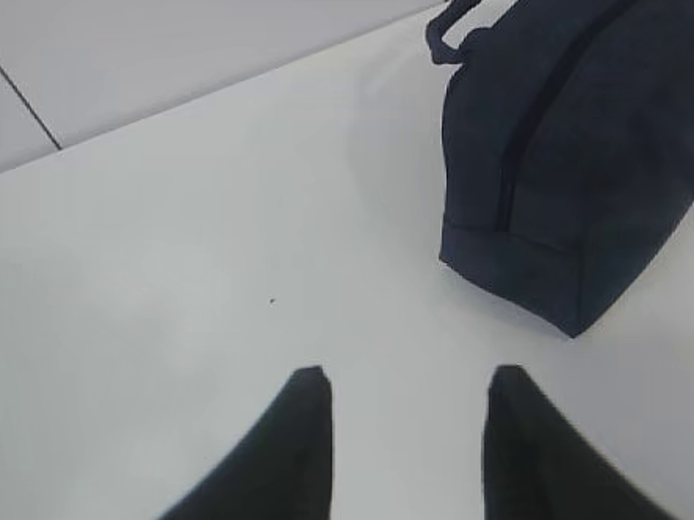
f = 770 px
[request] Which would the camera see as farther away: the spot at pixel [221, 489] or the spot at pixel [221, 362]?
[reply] The spot at pixel [221, 362].
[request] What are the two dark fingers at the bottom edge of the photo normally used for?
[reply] They are gripper fingers, used to grasp and hold objects.
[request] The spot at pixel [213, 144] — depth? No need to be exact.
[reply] About 714 millimetres.
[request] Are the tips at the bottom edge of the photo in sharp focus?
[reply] No, they look blurry, with soft edges.
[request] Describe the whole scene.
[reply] A dark navy fabric item that looks like a bag, with a loop at its upper left, lies on a plain white surface and is cut off by the top and right edges. Two dark gripper fingers reach in from the bottom. The rest of the surface is mostly empty apart from a tiny dark speck, and a pale background with a thin dark line shows at the upper left.
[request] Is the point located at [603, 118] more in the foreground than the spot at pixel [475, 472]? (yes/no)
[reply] Yes.
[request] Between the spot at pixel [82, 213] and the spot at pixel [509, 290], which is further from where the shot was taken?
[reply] The spot at pixel [82, 213].
